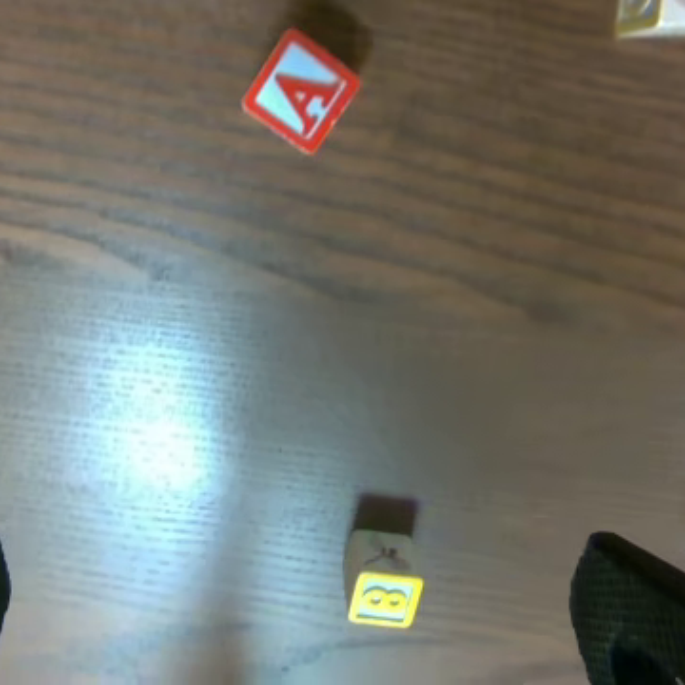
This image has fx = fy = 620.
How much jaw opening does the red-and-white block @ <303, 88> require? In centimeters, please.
2.9 cm.
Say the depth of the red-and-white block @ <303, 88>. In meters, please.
0.205 m.
